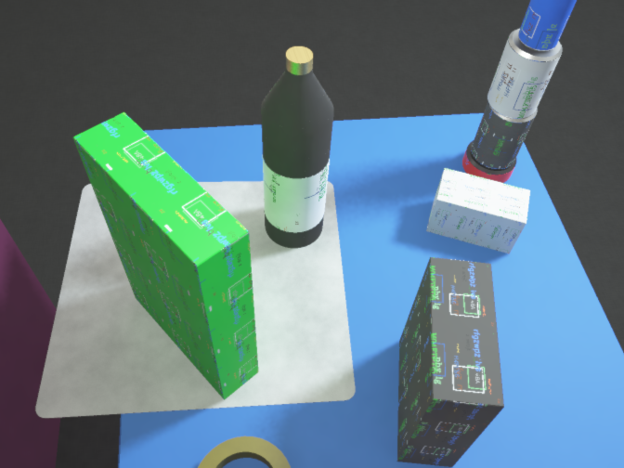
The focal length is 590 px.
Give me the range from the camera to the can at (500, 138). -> ~890 mm
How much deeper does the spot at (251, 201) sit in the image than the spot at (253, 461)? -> ~229 mm
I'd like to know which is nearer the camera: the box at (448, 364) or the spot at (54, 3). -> the box at (448, 364)
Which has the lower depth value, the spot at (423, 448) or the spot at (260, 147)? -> the spot at (423, 448)
